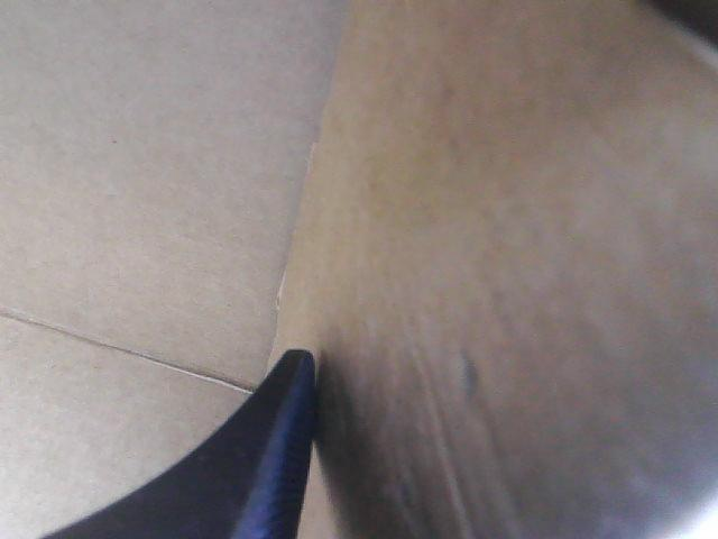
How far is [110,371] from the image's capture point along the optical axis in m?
0.20

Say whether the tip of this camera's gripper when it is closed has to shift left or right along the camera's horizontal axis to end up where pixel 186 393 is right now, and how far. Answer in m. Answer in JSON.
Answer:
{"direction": "left", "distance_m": 0.063}

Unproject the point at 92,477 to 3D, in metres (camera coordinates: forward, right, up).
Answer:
(0.183, -0.087, -0.077)

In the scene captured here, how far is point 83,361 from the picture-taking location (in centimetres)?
20.3

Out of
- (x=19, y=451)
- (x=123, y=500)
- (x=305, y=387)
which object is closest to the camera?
(x=123, y=500)

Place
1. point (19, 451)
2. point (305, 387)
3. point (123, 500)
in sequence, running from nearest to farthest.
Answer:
point (123, 500), point (305, 387), point (19, 451)

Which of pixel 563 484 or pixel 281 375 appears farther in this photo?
pixel 281 375

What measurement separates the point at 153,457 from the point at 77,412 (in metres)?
0.03

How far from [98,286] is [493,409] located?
18.6 cm

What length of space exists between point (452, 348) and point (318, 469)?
4.9 centimetres

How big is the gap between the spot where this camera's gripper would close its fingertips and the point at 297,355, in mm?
19

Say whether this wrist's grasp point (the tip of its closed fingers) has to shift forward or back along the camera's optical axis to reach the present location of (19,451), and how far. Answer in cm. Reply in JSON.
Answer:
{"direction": "forward", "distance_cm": 6.1}

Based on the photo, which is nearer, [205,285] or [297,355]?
[297,355]

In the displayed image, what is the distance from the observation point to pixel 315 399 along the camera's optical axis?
11.5 centimetres

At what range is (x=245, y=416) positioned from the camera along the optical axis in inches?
3.51

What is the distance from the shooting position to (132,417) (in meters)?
0.20

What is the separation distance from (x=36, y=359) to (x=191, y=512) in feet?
0.55

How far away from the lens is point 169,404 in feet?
0.65

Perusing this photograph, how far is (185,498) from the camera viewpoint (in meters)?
0.07

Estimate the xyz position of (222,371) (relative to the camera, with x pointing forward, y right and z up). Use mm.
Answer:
(209, -51, -48)

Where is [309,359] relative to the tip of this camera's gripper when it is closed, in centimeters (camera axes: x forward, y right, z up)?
(-1.0, -1.1, 0.9)

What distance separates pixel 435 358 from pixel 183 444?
139 millimetres

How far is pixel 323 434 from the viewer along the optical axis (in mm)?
114

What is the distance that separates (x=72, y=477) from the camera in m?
0.18

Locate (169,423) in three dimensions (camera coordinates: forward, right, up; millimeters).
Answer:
(196, -66, -63)
